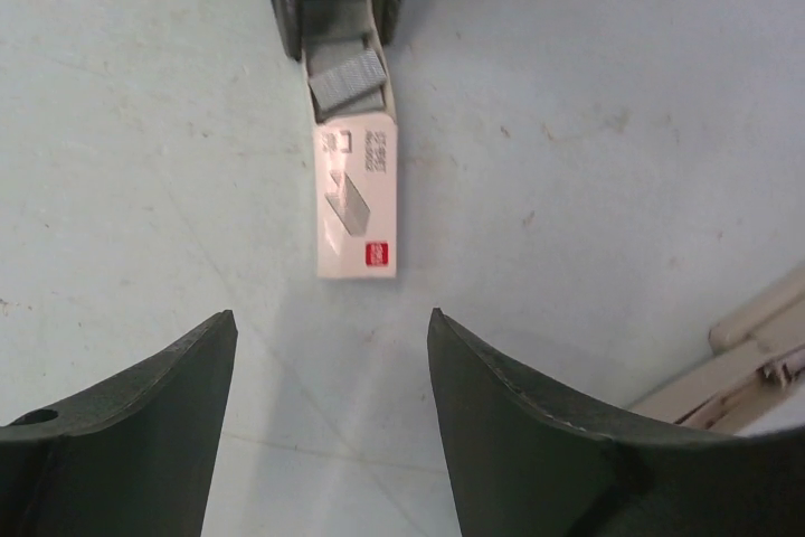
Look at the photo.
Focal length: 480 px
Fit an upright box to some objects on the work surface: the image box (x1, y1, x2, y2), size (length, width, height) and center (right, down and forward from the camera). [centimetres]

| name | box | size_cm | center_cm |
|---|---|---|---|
| small white box | [312, 74, 398, 279] | [6.7, 2.9, 2.4] | [-1.8, -3.1, 17.6] |

